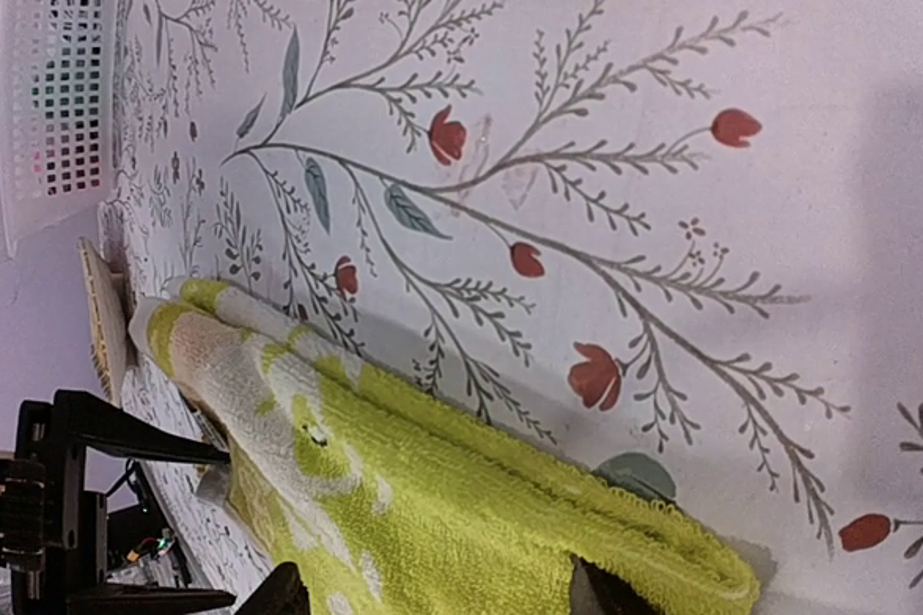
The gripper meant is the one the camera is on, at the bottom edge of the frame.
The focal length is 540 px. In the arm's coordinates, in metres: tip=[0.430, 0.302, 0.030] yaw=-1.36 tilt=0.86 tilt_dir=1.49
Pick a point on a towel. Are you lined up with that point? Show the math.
Towel: pixel (433, 530)
Going straight down, the gripper lands at: (492, 553)
Gap right in the picture ≈ -0.018 m
Gap up in the picture ≈ -0.002 m
Picture right, in the arm's axes = (cos(yaw), sin(yaw)) = (cos(-1.36), sin(-1.36)) = (0.209, -0.978)
Picture up, in the arm's axes = (-sin(yaw), cos(yaw)) = (0.978, 0.209)
Move = gap right * picture right + gap up * picture up = -0.018 * (0.209, -0.978) + (-0.002) * (0.978, 0.209) = (-0.006, 0.017) m
Target = tip + move = (0.430, 0.302) + (-0.006, 0.017) = (0.424, 0.319) m
Distance to move = sqrt((-0.006)^2 + 0.017^2) = 0.018 m
Lined up (within 0.02 m)? 0.018 < 0.02, so yes
